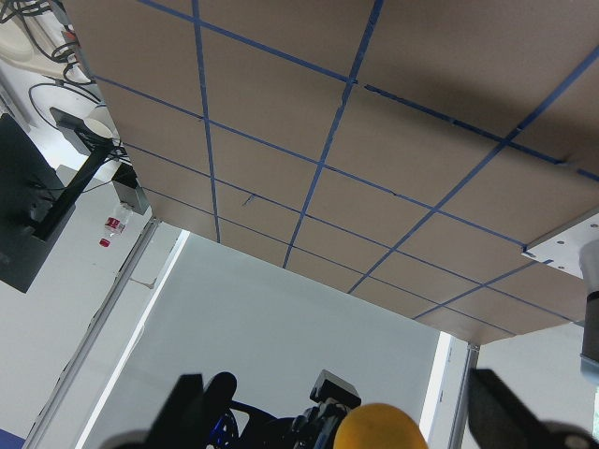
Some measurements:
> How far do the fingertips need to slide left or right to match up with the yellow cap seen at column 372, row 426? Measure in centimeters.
From here, 1.5 cm right.
